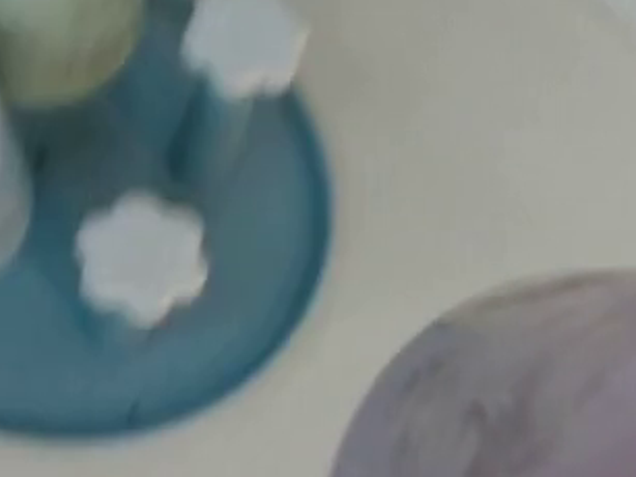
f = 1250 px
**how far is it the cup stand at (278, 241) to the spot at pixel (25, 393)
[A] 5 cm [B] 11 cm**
B

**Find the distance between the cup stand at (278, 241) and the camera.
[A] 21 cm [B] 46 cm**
B

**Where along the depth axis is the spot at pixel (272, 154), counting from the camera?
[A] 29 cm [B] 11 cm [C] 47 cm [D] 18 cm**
C

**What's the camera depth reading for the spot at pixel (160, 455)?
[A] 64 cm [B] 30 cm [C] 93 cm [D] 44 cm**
D

